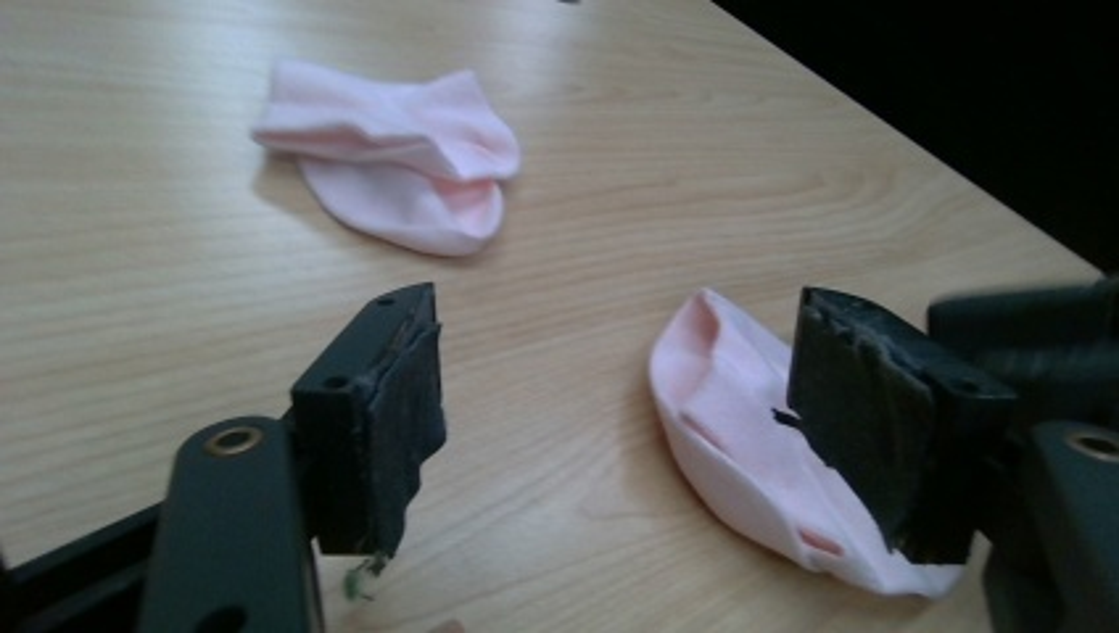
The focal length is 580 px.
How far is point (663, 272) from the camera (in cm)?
23.2
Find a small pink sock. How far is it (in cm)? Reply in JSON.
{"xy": [774, 494], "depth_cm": 15.1}
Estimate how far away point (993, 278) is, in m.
0.344
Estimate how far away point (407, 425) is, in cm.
8.3
